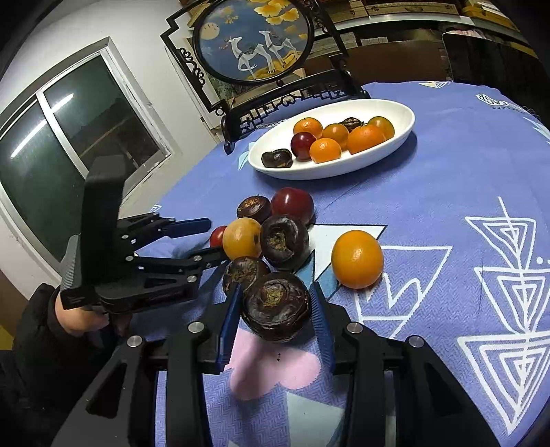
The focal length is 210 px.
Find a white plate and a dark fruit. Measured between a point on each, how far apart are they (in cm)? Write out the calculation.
White plate: at (361, 109), depth ~ 31.1 cm
Dark fruit: at (275, 304), depth ~ 11.0 cm
Difference in the image plane ~ 30.4 cm
Depth difference = 31.1 - 11.0 = 20.1 cm
Straight-line distance = sqrt(difference in the image plane**2 + depth difference**2) = sqrt(30.4**2 + 20.1**2) = 36.4 cm
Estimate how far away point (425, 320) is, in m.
0.10
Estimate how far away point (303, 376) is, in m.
0.11
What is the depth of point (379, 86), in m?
0.46
